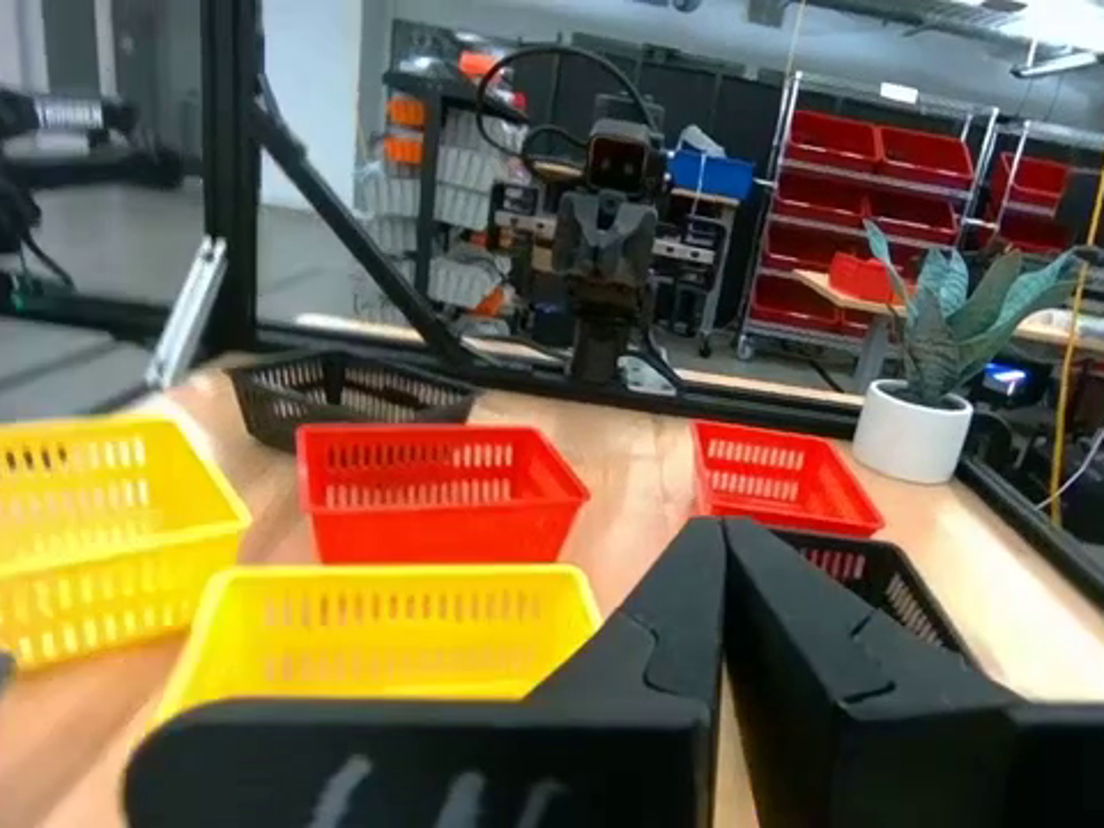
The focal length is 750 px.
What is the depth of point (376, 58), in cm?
392.3
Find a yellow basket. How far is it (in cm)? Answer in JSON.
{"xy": [77, 516], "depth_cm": 40.1}
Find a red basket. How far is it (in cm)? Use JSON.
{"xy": [474, 507], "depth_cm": 38.6}
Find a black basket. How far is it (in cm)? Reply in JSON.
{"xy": [357, 378], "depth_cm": 60.7}
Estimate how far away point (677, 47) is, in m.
4.33
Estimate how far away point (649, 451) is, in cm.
64.8
